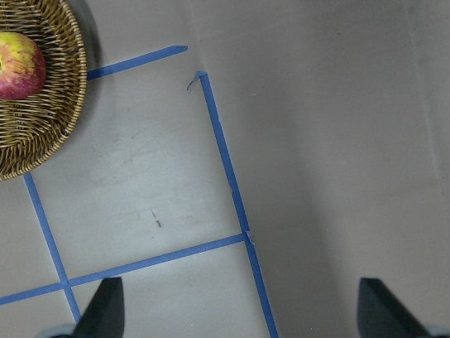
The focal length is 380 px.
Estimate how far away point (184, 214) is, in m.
0.462
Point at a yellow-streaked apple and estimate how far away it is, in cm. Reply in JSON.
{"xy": [6, 65], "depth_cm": 37.8}
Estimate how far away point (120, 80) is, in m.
0.441
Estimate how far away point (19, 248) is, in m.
0.470
